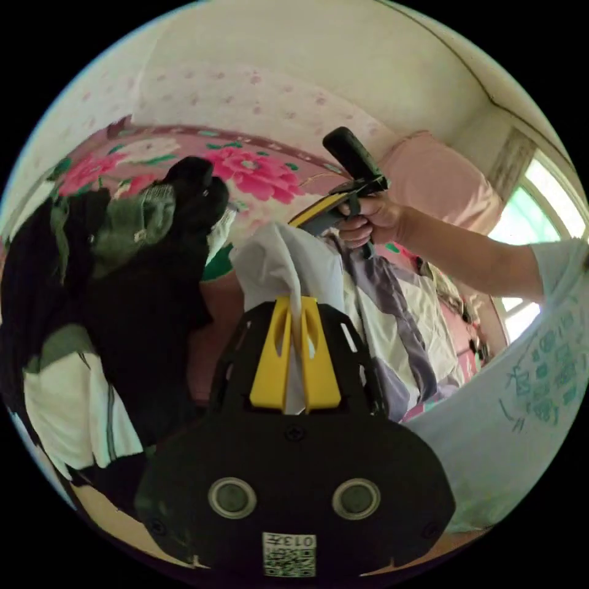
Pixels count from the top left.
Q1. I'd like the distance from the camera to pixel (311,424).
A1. 48 mm

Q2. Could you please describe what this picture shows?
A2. A fisheye view shows a black gripper with its jaws closed on a pale grey cloth, with dark and light clothes and fabrics piled around it in a bedroom and a person on the right holding another handheld device.

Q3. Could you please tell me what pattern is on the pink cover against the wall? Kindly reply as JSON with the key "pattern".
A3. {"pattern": "large flowers"}

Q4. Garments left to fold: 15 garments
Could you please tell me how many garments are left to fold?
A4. There are 15 garments left to fold.

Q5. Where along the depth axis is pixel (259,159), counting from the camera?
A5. 767 mm

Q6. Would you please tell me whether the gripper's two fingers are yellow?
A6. Yes, they are yellow.

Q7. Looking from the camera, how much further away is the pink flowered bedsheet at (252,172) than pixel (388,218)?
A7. 442 mm

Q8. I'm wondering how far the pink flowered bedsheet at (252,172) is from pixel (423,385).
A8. 1025 mm

